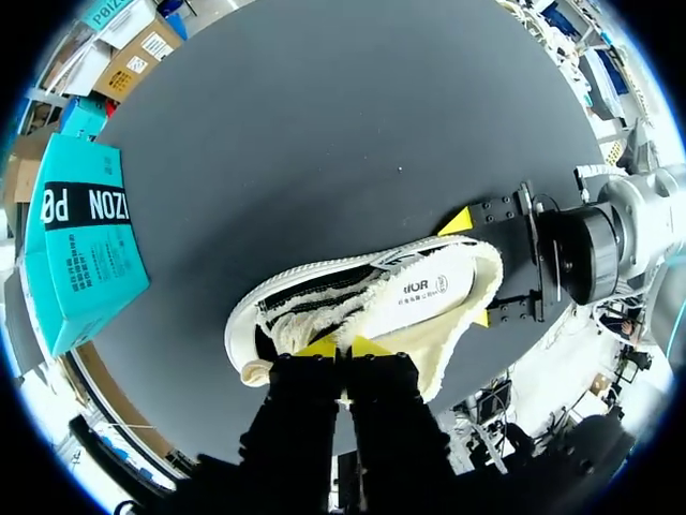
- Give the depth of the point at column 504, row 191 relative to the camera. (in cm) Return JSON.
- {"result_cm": 20.3}
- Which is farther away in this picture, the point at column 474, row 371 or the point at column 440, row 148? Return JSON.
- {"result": "point at column 474, row 371"}
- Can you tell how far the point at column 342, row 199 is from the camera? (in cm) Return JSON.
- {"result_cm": 20.3}
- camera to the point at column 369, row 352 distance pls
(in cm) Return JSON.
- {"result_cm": 9.6}
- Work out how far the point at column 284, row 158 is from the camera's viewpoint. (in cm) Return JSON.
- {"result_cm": 19.7}
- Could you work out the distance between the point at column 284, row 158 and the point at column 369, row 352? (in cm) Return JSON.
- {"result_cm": 18.2}
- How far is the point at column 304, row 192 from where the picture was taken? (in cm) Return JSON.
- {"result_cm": 20.1}
